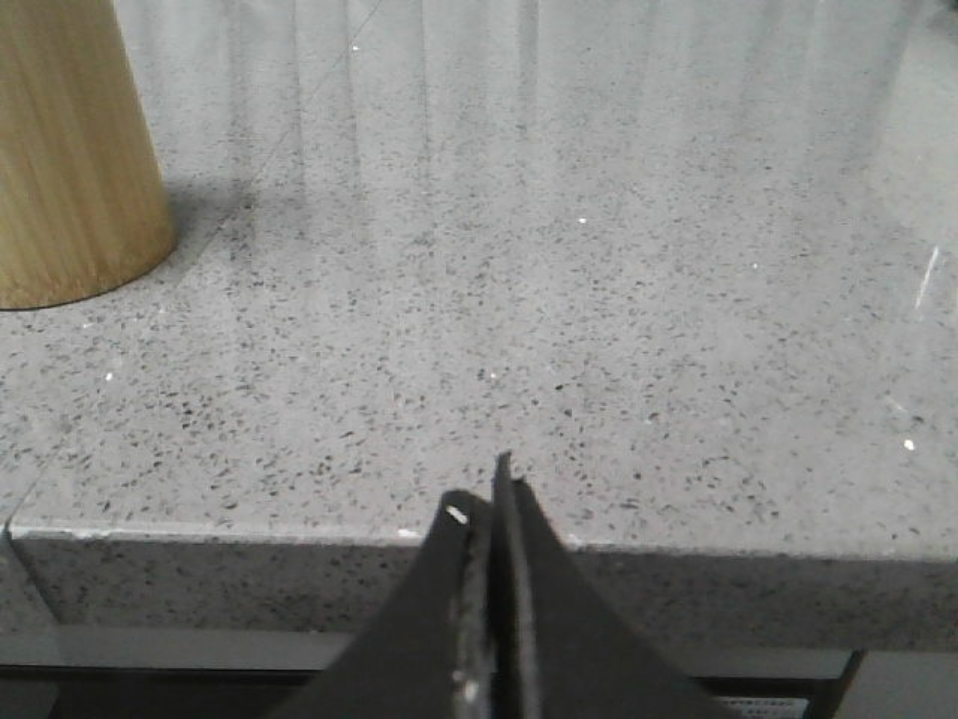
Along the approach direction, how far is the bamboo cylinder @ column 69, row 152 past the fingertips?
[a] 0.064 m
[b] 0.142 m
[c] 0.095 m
[b]
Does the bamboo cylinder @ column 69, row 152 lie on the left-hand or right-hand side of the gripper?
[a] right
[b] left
[b]
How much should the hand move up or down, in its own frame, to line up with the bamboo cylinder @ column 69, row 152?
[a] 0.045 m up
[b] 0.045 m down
[a]
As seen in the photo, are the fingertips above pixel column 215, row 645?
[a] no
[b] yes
[b]
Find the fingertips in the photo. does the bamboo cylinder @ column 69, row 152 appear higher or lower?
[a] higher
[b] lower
[a]
